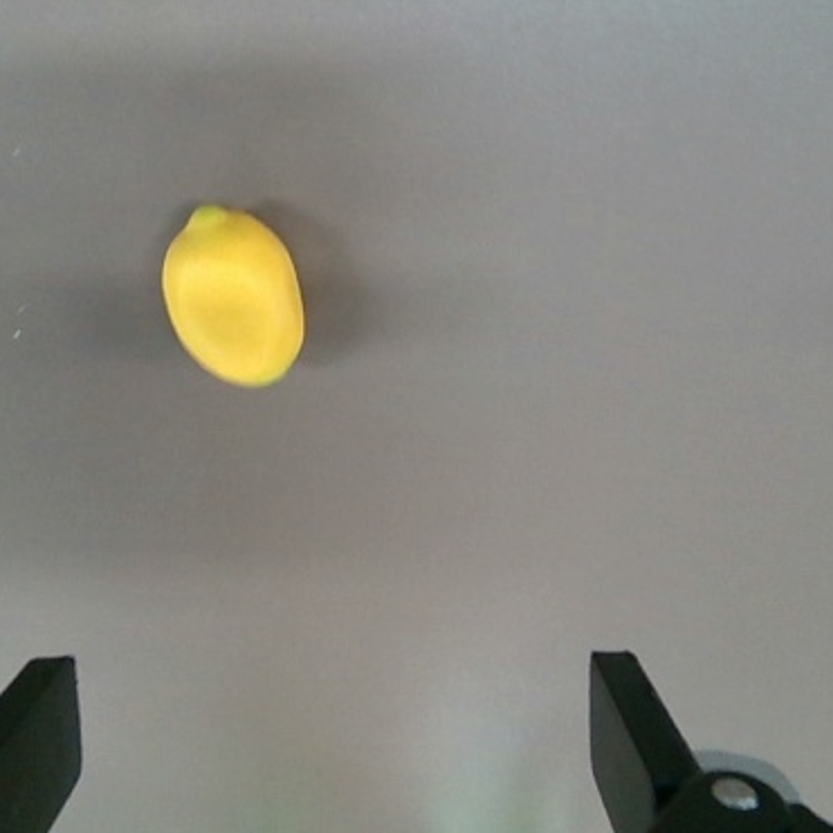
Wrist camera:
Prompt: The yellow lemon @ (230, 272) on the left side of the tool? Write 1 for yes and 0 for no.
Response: 1

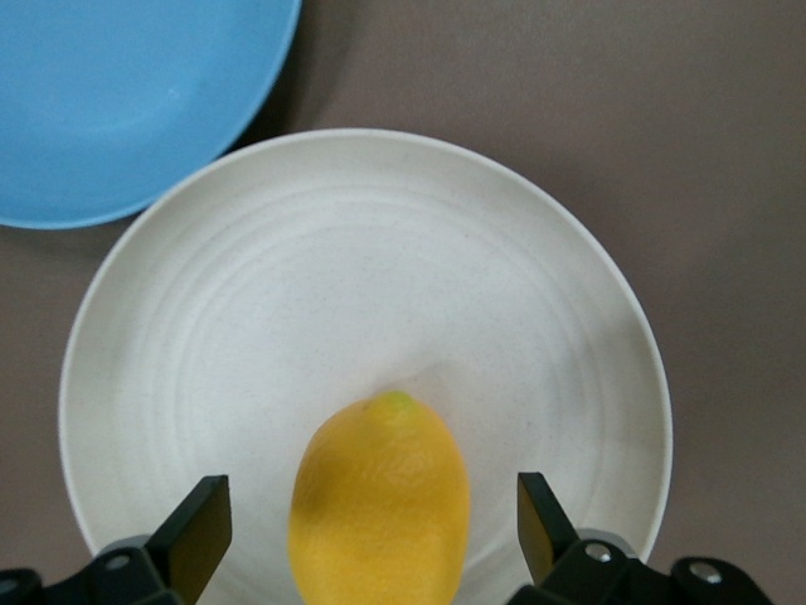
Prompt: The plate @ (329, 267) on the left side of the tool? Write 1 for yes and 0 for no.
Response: 1

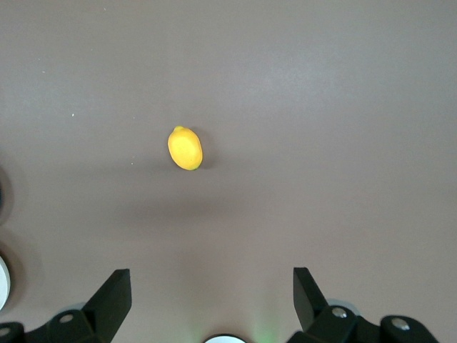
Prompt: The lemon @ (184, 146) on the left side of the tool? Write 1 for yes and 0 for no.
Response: 1

